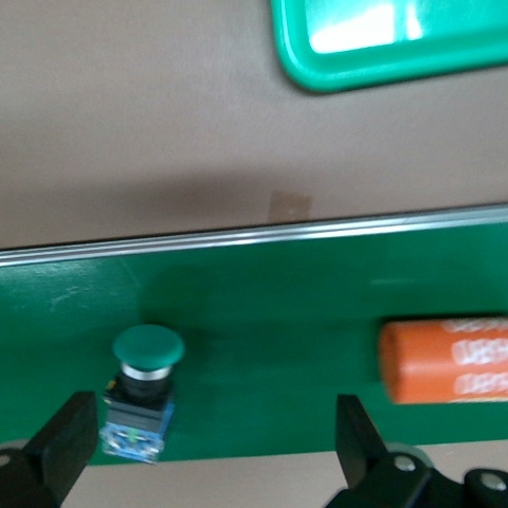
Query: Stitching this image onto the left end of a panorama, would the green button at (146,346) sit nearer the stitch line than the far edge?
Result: No
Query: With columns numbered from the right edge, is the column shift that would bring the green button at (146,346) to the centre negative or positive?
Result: Negative
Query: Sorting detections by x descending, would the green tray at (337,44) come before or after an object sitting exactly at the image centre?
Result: Before
